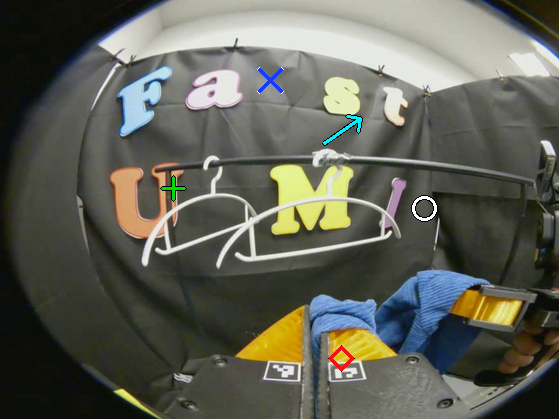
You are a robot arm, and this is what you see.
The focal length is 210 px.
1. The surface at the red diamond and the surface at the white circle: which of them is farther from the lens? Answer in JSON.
{"result": "surface at the white circle"}
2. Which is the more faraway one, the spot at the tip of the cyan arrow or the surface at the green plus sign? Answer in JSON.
{"result": "spot at the tip of the cyan arrow"}
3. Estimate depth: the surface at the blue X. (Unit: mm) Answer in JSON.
{"result_mm": 697}
